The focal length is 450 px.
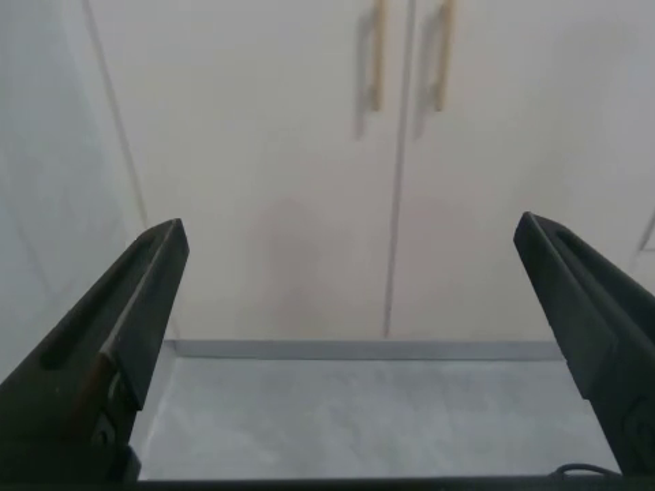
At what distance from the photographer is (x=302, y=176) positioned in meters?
0.64

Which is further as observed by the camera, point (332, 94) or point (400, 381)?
point (400, 381)

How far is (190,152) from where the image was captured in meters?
0.62

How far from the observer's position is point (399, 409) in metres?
0.83

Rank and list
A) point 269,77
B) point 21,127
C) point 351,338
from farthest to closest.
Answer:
1. point 351,338
2. point 269,77
3. point 21,127

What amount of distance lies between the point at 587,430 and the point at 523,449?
13.1cm

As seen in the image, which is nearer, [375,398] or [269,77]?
[269,77]

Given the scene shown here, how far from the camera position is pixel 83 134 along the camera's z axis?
57.4 cm

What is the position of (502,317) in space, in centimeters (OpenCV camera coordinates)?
(30.8, 12.6, 78.3)

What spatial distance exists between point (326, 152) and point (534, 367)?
24.60 inches

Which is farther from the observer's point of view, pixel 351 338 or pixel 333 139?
pixel 351 338

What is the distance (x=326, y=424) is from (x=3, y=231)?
596mm

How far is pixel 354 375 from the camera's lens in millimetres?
882

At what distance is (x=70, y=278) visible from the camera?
1.818 feet

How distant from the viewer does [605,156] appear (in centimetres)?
61.4

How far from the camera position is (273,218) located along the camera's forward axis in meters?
0.67

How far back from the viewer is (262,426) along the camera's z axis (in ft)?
2.64

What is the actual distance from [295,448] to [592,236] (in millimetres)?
601

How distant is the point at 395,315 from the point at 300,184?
29.8 centimetres

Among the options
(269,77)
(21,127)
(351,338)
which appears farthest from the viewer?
(351,338)

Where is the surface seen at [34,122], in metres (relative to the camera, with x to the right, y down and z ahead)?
(-0.328, -0.138, 0.491)

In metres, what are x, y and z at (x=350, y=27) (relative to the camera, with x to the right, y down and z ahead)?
(0.027, -0.257, 0.527)

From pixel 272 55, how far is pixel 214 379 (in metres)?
0.62
